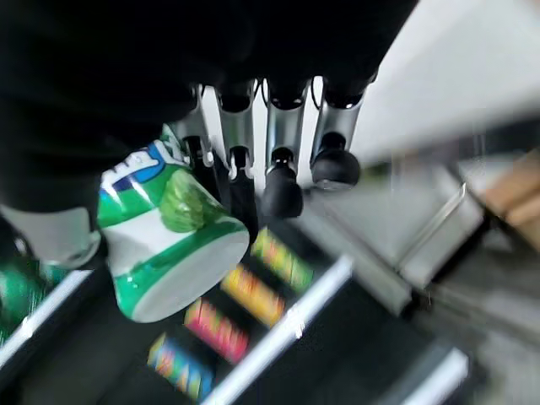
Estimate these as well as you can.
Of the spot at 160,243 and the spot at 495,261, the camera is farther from the spot at 495,261.
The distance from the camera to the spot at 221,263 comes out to 0.117 metres.
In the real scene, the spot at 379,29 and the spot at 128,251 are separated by 0.101 metres, point to point.
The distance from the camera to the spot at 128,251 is 0.097 metres.
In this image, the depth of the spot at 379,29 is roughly 0.064 metres.
